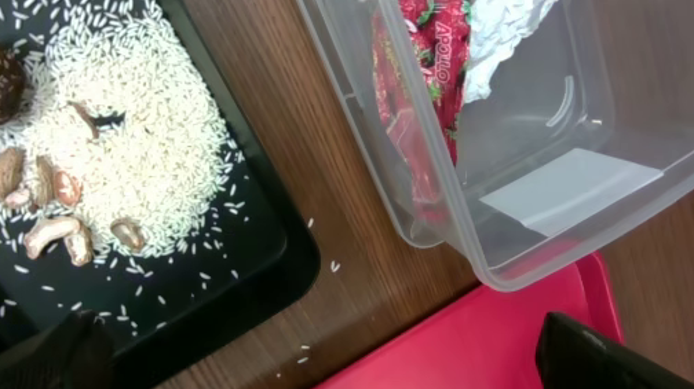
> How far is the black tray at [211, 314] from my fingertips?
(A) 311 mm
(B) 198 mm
(B)
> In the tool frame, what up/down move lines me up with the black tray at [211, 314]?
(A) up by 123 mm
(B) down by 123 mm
(B)
